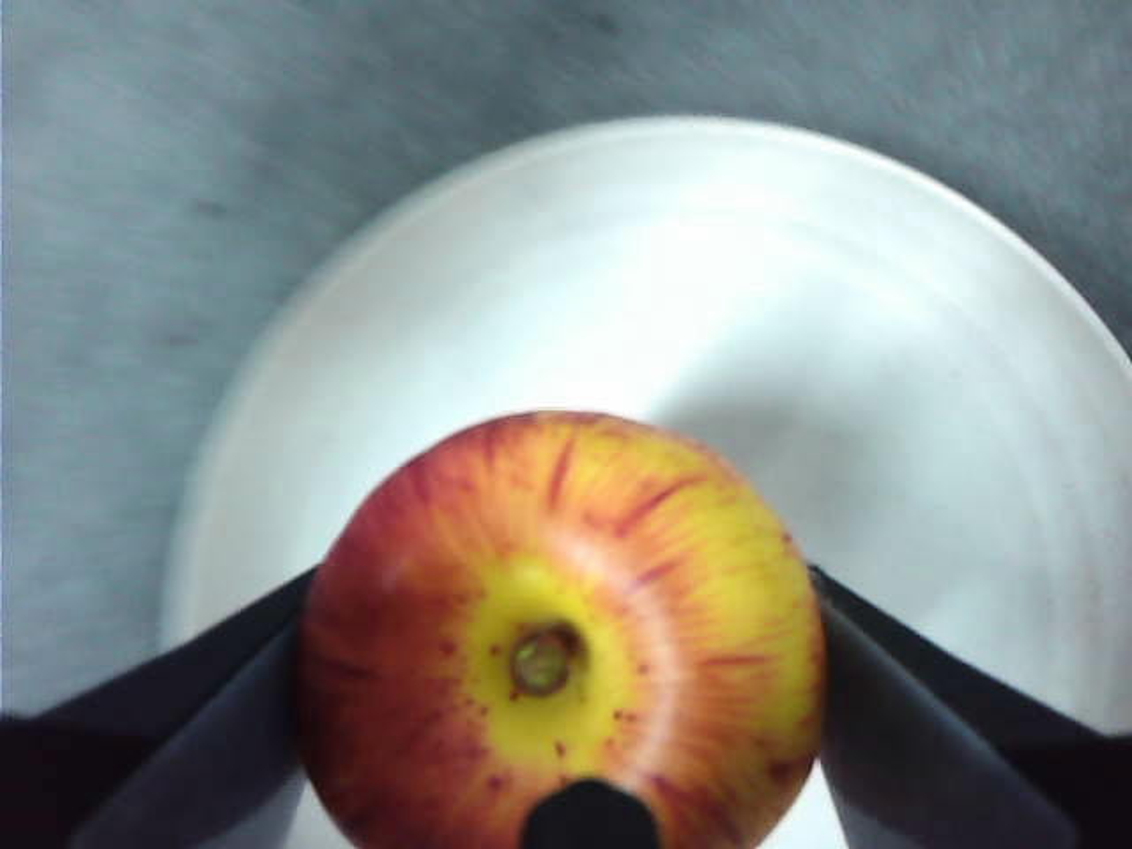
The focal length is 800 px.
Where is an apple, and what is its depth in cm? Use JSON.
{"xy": [563, 600], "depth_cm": 9.2}
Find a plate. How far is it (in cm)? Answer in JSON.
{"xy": [772, 292], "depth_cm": 17.9}
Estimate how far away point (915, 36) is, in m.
0.186
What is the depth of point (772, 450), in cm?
17.9
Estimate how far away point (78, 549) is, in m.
0.218
